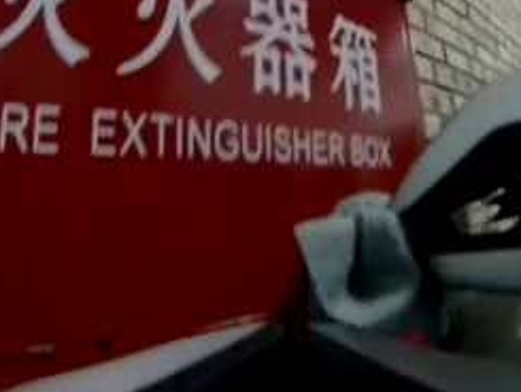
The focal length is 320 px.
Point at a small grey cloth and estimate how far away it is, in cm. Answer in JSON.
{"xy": [366, 273], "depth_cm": 12.6}
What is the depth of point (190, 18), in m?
0.148
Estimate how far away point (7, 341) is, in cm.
9.5
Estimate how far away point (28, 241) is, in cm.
10.5
